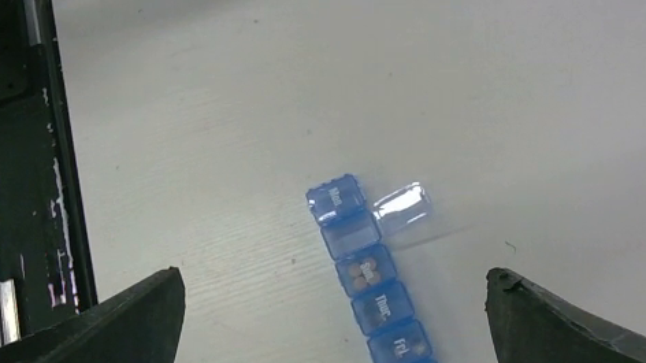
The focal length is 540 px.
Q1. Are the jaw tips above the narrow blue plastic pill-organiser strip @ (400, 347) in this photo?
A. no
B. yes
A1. B.

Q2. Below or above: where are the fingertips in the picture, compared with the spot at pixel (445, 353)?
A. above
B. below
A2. A.

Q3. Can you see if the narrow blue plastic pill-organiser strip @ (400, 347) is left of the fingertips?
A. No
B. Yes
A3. A.

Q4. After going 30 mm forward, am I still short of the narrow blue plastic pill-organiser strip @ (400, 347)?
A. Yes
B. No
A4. A.

